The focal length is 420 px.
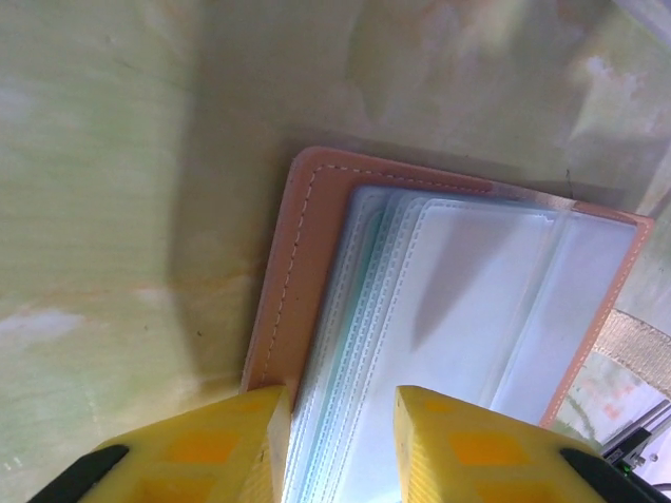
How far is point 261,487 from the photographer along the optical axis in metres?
0.066

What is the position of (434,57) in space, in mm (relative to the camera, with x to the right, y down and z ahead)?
(20, -40, 85)

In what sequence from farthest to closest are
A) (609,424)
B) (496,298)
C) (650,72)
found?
(609,424)
(650,72)
(496,298)

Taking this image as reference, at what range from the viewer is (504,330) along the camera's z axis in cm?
12.3

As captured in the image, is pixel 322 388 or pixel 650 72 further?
pixel 650 72

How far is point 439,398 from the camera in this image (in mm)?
82

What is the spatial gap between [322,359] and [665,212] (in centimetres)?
20.8

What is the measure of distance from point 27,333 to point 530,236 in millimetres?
110

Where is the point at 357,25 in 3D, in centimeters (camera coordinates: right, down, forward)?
(0.4, -4.0, 7.2)

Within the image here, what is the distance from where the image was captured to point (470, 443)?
0.222 feet

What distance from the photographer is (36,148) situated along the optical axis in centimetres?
5.4

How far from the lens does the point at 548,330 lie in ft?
0.475

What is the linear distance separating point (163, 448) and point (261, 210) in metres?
0.042

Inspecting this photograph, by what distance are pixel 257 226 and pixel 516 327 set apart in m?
0.091

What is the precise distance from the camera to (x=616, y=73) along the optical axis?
0.415ft

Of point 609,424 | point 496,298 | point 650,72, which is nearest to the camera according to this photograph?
point 496,298

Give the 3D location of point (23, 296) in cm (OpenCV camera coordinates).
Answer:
(-4.6, 0.7, 6.0)

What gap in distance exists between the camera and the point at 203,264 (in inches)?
2.93

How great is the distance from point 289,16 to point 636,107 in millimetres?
138

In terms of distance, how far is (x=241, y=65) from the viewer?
0.211ft

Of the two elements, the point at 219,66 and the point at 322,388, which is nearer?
the point at 219,66

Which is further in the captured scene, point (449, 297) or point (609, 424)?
point (609, 424)

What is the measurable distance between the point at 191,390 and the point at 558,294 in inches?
4.65
